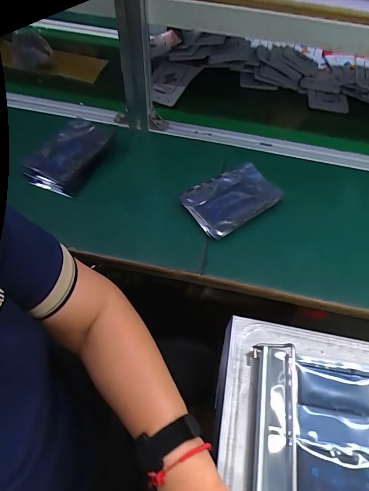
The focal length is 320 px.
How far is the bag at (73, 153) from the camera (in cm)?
57.1
